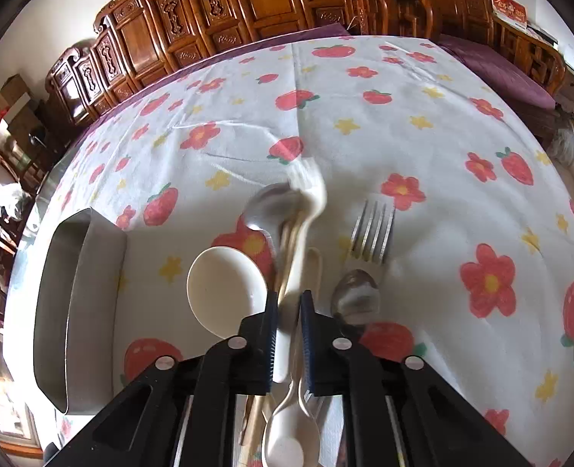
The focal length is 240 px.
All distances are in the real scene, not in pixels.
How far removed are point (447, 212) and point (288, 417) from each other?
17.2cm

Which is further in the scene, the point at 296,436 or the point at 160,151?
the point at 160,151

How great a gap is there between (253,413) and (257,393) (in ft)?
0.24

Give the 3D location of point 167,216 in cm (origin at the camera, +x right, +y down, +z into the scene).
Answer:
(-11.8, -1.7, 21.1)

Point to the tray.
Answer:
[73, 307]

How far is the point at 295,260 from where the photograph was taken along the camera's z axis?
0.14 m

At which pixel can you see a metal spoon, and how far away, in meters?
(357, 294), 0.138 meters

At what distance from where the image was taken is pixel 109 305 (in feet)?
0.55

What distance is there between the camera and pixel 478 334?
104 mm

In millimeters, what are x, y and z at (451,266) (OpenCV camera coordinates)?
(112, 22, 130)

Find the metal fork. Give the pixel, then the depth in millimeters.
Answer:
[372, 231], 155 millimeters

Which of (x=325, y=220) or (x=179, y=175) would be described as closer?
(x=325, y=220)

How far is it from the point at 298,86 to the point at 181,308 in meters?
0.30

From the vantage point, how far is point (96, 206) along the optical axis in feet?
0.89

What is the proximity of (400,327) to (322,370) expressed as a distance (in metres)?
0.08

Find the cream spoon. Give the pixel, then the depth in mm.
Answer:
(291, 437), 87 mm

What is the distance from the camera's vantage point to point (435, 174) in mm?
165

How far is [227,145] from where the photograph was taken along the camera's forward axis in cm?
23.9

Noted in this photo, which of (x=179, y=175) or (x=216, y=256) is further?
(x=179, y=175)

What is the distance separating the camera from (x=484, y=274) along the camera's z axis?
0.12m

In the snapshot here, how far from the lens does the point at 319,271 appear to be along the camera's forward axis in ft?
0.47
